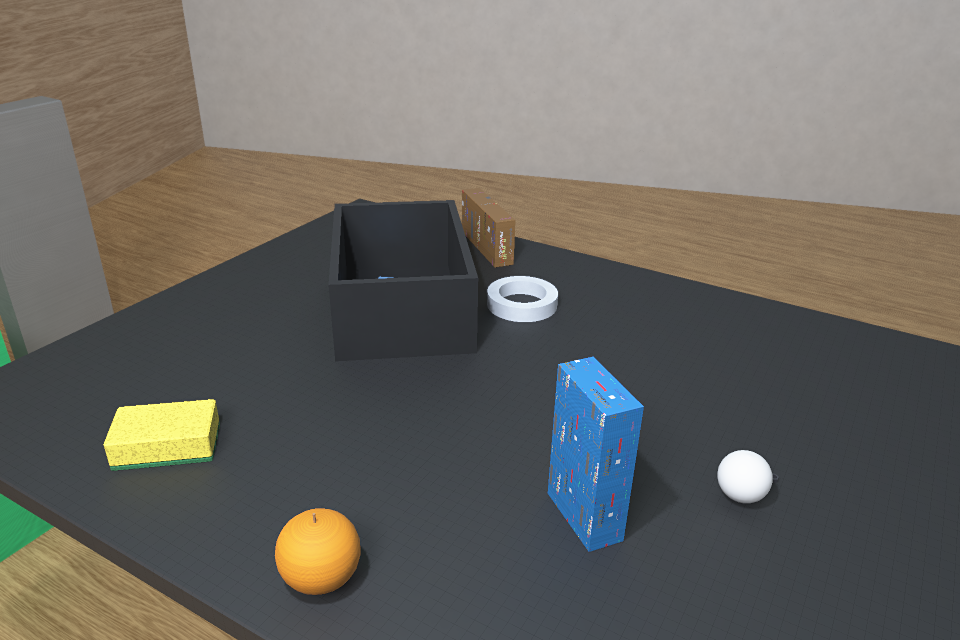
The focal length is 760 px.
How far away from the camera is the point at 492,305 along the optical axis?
1.19 m

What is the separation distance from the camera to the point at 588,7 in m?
4.10

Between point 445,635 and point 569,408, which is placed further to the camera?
point 569,408

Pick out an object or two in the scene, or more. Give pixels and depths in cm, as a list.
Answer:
- sponge (162, 435): 85.8 cm
- ball (745, 476): 80.4 cm

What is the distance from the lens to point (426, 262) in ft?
4.37

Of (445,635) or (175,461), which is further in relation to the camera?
(175,461)

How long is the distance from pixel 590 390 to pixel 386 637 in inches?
11.34

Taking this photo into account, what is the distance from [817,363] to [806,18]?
344.1cm

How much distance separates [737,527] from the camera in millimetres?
803

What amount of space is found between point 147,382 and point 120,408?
11.9 centimetres

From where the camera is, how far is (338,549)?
0.69 meters

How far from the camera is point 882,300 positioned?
3.28m

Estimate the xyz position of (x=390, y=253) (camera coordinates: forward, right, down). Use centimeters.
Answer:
(131.4, -15.4, -11.4)

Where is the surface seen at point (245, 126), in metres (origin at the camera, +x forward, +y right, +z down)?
(4.891, -1.500, -1.238)

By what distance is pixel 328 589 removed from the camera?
694 mm

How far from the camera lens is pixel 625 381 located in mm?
1039

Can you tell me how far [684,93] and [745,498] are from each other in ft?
12.39

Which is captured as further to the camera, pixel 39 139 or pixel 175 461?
pixel 39 139
